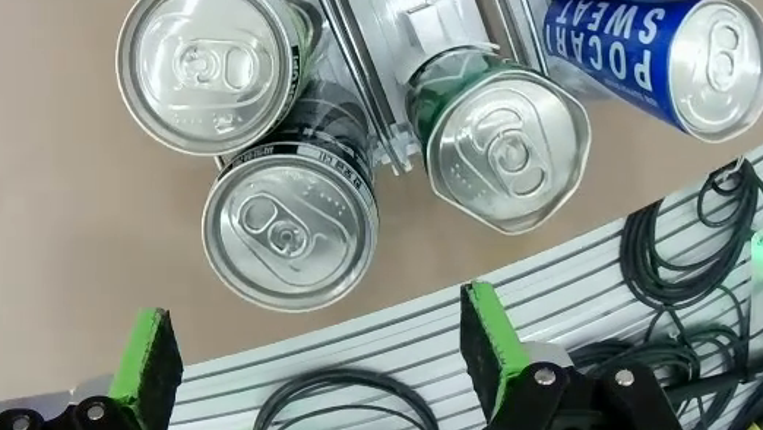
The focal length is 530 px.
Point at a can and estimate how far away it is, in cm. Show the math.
Pixel: (503, 136)
Edge pixels: (453, 203), (529, 70)
Size in the image = √((529 - 453)² + (203 - 70)²) = 153 px
Physical size ≈ 4.6 cm
Distance from the camera = focal length × physical size / size in the image = 530 × 4.6 / 153 = 15.9 cm
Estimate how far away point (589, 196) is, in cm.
30.3
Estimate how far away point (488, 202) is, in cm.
15.8
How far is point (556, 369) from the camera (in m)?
0.096
